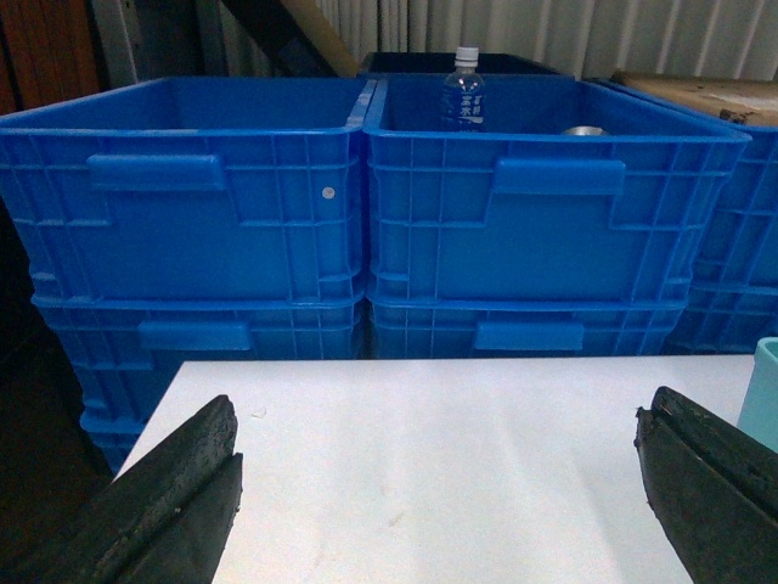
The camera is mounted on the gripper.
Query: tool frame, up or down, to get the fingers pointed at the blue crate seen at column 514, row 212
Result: down
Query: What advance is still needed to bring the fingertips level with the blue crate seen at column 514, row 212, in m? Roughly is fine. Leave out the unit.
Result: 0.33
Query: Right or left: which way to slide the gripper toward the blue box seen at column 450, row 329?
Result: right
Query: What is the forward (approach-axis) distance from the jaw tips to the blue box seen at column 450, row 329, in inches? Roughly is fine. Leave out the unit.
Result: 13
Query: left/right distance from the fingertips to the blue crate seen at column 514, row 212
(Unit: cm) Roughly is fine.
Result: 9 to the right
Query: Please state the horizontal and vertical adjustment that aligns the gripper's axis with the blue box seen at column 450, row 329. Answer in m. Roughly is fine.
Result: 0.04 to the right / 0.20 down
